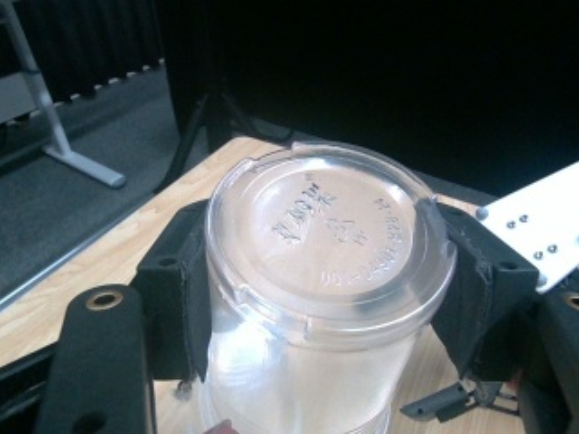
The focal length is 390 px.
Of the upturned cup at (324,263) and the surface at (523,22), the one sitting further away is the surface at (523,22).
